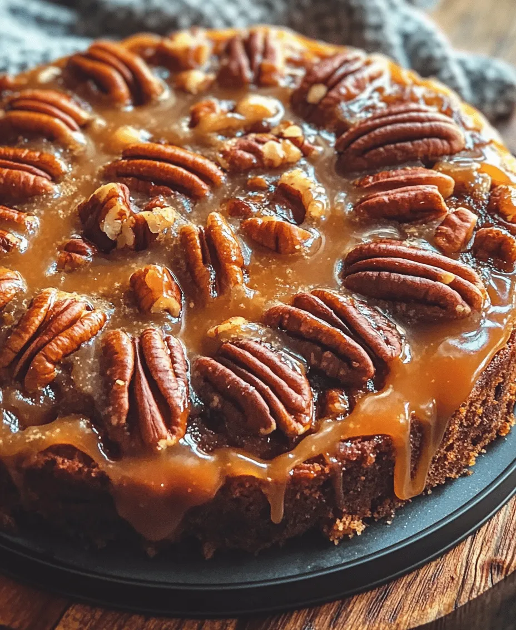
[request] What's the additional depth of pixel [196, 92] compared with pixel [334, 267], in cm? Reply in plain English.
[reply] Pixel [196, 92] is more remote from the camera than pixel [334, 267] by 5.2 cm.
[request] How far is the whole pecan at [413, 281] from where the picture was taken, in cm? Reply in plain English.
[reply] The z-distance from the camera to the whole pecan at [413, 281] is 25.9 cm.
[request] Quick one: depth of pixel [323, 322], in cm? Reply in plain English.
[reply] The camera is separated from pixel [323, 322] by 25.6 cm.
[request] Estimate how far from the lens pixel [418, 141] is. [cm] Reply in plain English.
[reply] The picture puts pixel [418, 141] at a depth of 29.3 cm.
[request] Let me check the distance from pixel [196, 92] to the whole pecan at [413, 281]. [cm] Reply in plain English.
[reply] The distance separating pixel [196, 92] and the whole pecan at [413, 281] is roughly 10.4 cm.
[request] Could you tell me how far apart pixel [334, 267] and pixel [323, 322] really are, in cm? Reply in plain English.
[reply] Measured in 3D, the distance from pixel [334, 267] to pixel [323, 322] is 2.2 cm.
